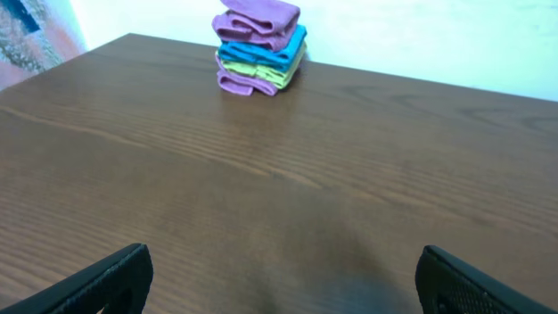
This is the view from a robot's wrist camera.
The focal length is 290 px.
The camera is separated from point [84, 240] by 10.5 in.
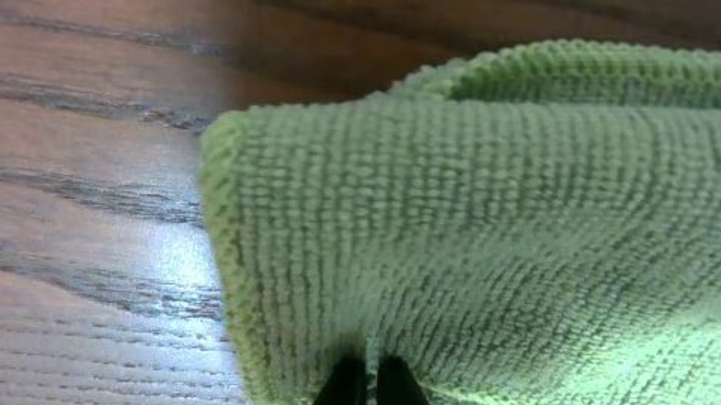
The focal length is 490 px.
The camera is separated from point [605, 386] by 3.4 in.
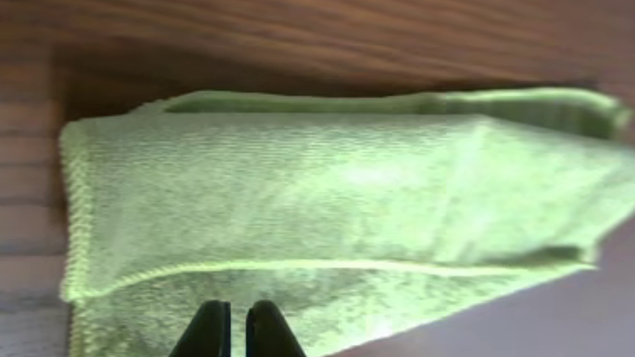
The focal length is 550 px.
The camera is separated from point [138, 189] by 6.2 in.
